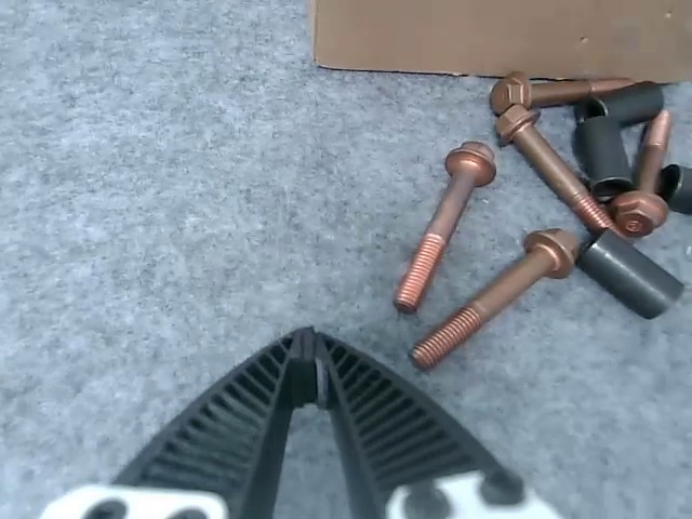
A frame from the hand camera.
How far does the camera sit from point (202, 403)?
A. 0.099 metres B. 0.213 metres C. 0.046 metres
A
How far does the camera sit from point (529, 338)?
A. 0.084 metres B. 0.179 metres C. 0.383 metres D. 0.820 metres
B
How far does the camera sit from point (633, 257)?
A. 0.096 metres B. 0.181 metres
B
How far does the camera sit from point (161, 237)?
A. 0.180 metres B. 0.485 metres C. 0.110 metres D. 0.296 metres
A
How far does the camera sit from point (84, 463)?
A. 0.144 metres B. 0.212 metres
A
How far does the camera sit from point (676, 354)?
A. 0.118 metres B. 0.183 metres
B
